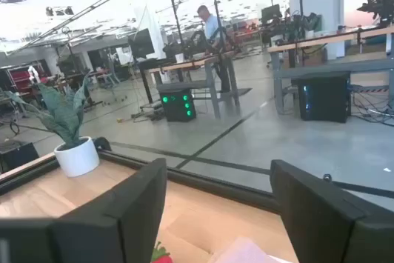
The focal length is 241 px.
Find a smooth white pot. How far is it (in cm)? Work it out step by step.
Location: (77, 157)
Opposite edges: (73, 147), (84, 173)
Span in the image = sqrt((84 - 73)**2 + (173 - 147)**2) = 28 px
Physical span ~ 7.4 cm
Distance = focal length * physical span / span in the image = 241 * 7.4 / 28 = 63.7 cm
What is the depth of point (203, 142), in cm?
290.8
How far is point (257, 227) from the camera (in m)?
0.33
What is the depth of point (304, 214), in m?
0.08
